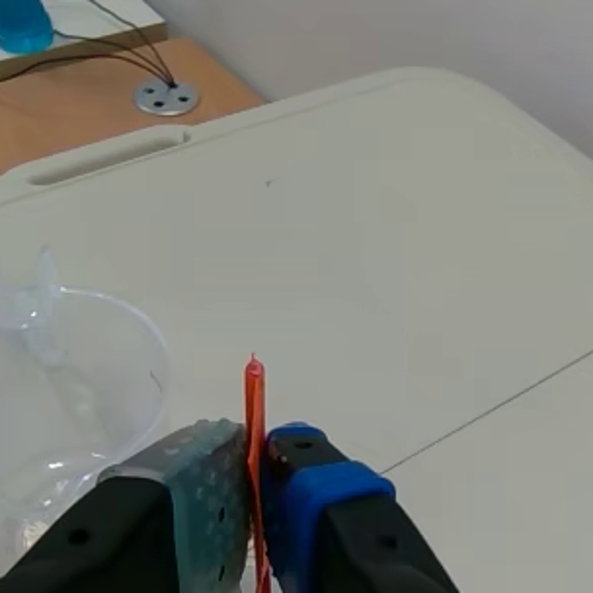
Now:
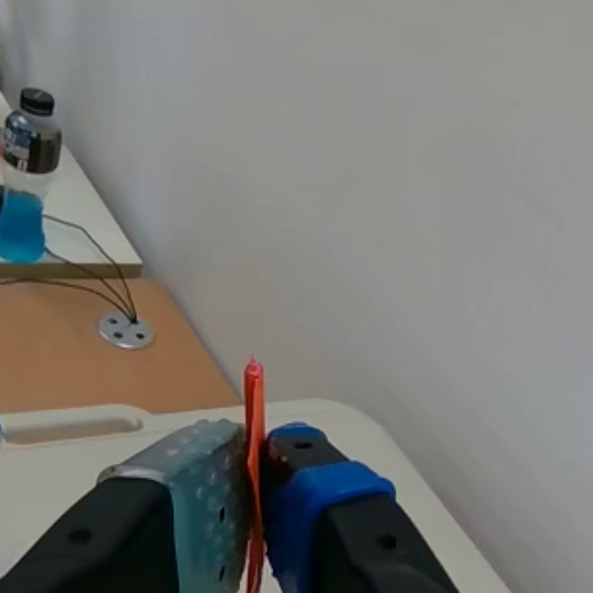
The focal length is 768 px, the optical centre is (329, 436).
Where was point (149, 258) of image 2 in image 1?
[170, 12]
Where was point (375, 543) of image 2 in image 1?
on the gripper
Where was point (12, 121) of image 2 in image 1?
out of view
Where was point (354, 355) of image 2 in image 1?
[428, 24]
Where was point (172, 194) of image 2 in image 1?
out of view
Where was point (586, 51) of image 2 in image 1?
out of view
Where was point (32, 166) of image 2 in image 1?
out of view
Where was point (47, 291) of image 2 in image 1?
[70, 76]
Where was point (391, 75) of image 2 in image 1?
out of view
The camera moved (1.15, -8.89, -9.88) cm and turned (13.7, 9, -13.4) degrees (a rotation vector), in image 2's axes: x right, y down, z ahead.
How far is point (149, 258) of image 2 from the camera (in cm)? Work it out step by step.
In image 1: (170, 12)
Lens distortion: too large to triangulate
Depth by eye ≈ 117.2 cm
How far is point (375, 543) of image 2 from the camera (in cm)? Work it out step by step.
In image 1: it moves with the camera, so can't triangulate
Depth by eye ≈ 9.1 cm
